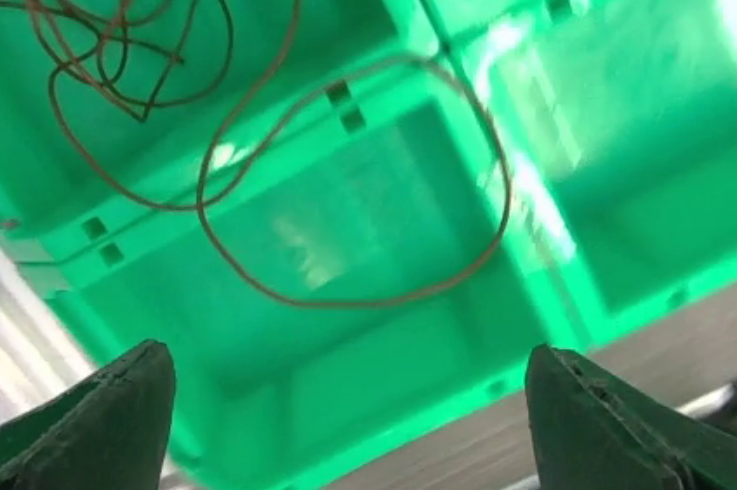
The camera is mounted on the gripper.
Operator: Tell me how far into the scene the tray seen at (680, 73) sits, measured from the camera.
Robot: Around 0.312 m
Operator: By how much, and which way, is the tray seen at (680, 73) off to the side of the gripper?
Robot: Right by 0.131 m
